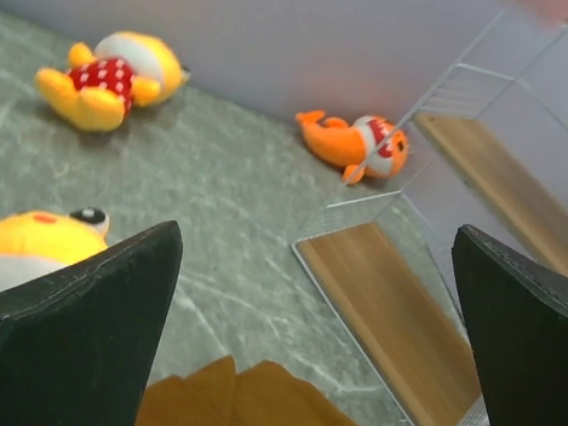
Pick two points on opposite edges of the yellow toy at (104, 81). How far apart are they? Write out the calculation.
Real size ≈ 16.3 cm
Edge pixels: (55, 110), (166, 45)
Size in pixels = √((166 − 55)² + (110 − 45)²) = 129 px
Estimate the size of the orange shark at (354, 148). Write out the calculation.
Real size ≈ 18.4 cm
Edge pixels: (306, 144), (407, 154)
Size in pixels = √((407 − 306)² + (154 − 144)²) = 101 px
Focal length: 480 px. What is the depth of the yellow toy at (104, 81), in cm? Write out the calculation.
Distance from the camera = focal length × real size ÷ size in pixels = 480 × 16.3 ÷ 129 = 60.7 cm
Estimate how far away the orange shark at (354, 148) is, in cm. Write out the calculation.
Distance from the camera = focal length × real size ÷ size in pixels = 480 × 18.4 ÷ 101 = 87.4 cm
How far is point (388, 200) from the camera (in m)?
0.87
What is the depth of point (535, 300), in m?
0.09
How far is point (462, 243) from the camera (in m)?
0.14
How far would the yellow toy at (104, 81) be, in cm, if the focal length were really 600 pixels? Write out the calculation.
Distance from the camera = focal length × real size ÷ size in pixels = 600 × 16.3 ÷ 129 = 75.8 cm
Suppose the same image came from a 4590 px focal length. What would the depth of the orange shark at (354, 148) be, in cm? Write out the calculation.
Distance from the camera = focal length × real size ÷ size in pixels = 4590 × 18.4 ÷ 101 = 836.2 cm
